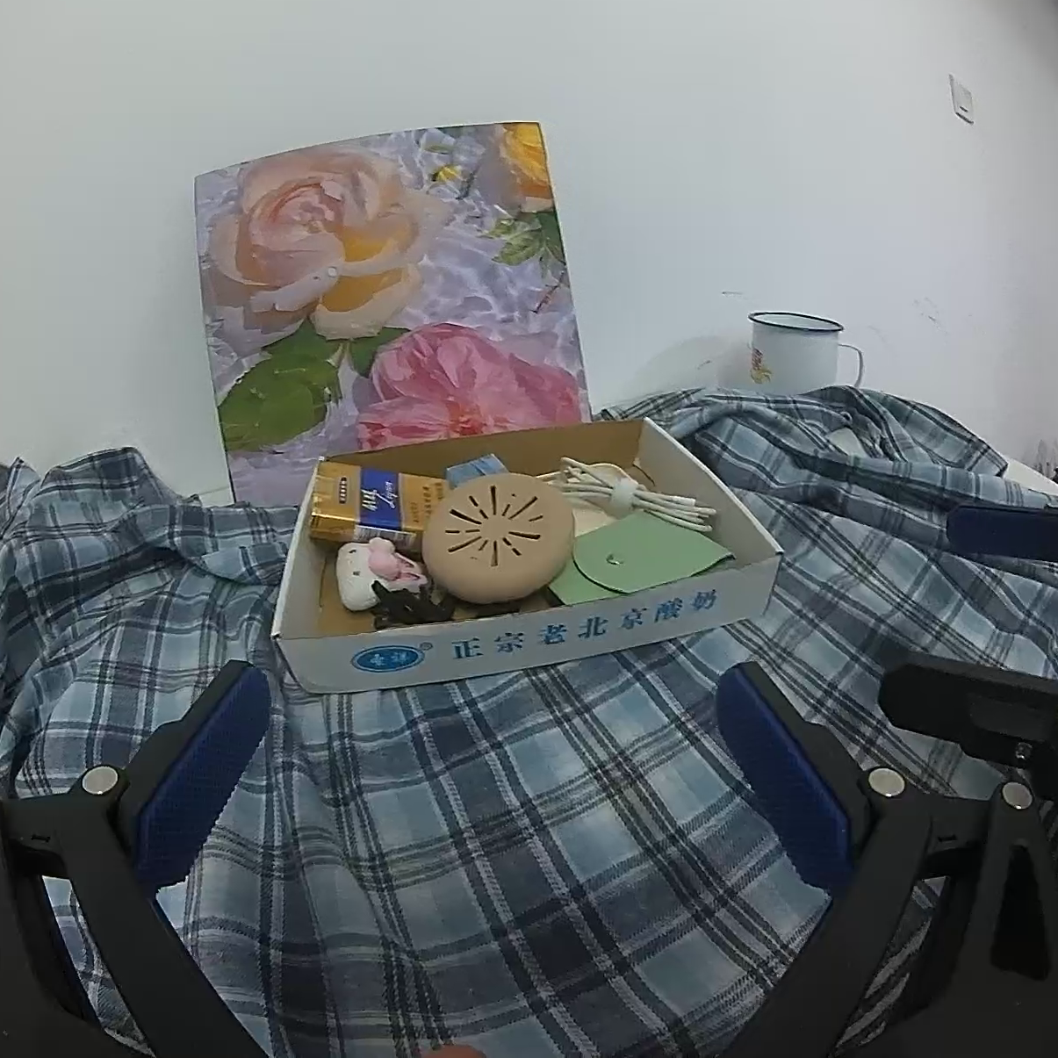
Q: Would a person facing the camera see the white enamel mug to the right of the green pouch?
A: no
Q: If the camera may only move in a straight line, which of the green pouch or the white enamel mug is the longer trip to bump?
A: the white enamel mug
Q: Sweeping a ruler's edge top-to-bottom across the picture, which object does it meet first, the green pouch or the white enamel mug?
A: the white enamel mug
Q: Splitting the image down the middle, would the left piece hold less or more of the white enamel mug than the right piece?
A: less
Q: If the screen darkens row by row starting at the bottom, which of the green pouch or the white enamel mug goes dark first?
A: the green pouch
